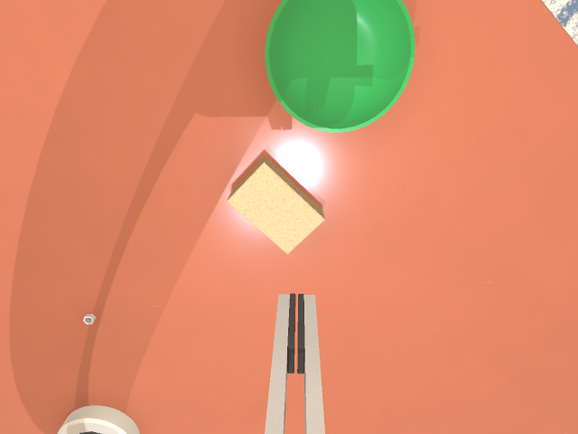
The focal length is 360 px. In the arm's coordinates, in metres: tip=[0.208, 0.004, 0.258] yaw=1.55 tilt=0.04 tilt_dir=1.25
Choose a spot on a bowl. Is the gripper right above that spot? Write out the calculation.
Bowl: pixel (340, 60)
Spot straight below the gripper: (291, 179)
Offset right in the image ≈ 0.037 m
Offset up in the image ≈ 0.099 m
Image right, in the arm's axes = (cos(yaw), sin(yaw)) = (cos(1.55), sin(1.55)) = (0.021, 1.000)
Image up, in the arm's axes = (-sin(yaw), cos(yaw)) = (-1.000, 0.021)
Move = offset right × image right + offset up × image up = 0.037 × (0.021, 1.000) + 0.099 × (-1.000, 0.021) = (-0.098, 0.039) m
Target = tip + move = (0.208, 0.004) + (-0.098, 0.039) = (0.110, 0.043) m
Length of the move = √((-0.098)² + 0.039²) = 0.105 m
Lined up (within 0.02 m)? 0.105 ≥ 0.02, so no
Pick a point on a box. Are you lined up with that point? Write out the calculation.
Box: pixel (276, 205)
Spot straight below the gripper: (291, 179)
Offset right in the image ≈ -0.013 m
Offset up in the image ≈ -0.016 m
Image right, in the arm's axes = (cos(yaw), sin(yaw)) = (cos(1.55), sin(1.55)) = (0.021, 1.000)
Image up, in the arm's axes = (-sin(yaw), cos(yaw)) = (-1.000, 0.021)
Move = offset right × image right + offset up × image up = -0.013 × (0.021, 1.000) + (-0.016) × (-1.000, 0.021) = (0.016, -0.013) m
Target = tip + move = (0.208, 0.004) + (0.016, -0.013) = (0.224, -0.009) m
Length of the move = √(0.016² + (-0.013)²) = 0.021 m
Lined up (within 0.02 m)? 0.021 ≥ 0.02, so no
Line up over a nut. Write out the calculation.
Nut: pixel (88, 320)
Spot straight below the gripper: (291, 179)
Offset right in the image ≈ -0.210 m
Offset up in the image ≈ -0.152 m
Image right, in the arm's axes = (cos(yaw), sin(yaw)) = (cos(1.55), sin(1.55)) = (0.021, 1.000)
Image up, in the arm's axes = (-sin(yaw), cos(yaw)) = (-1.000, 0.021)
Move = offset right × image right + offset up × image up = -0.210 × (0.021, 1.000) + (-0.152) × (-1.000, 0.021) = (0.148, -0.213) m
Target = tip + move = (0.208, 0.004) + (0.148, -0.213) = (0.356, -0.209) m
Length of the move = √(0.148² + (-0.213)²) = 0.259 m
Lined up already (within 0.02 m)? 0.259 ≥ 0.02, so no
